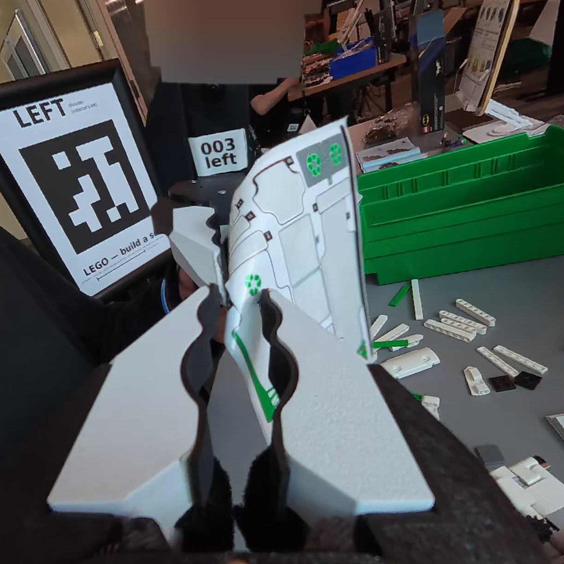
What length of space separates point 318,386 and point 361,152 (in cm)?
143.9

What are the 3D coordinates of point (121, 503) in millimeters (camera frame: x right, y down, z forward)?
(-27, 38, 56)

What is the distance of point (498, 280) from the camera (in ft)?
1.668

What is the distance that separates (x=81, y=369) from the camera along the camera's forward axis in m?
0.335

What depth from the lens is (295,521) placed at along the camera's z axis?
28.0 centimetres

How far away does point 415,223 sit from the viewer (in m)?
0.499

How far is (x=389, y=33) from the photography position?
2.621 meters

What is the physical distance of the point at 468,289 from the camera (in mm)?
507

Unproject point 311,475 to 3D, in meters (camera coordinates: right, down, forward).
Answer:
(0.005, 0.036, 0.064)

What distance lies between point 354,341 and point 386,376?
0.338 ft

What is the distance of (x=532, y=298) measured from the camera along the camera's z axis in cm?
46.4

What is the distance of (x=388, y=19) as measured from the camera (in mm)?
2583

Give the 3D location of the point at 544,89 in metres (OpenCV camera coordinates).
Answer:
(2.271, -1.629, 3.813)

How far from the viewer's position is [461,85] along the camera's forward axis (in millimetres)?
1247

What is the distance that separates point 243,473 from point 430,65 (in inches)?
53.65
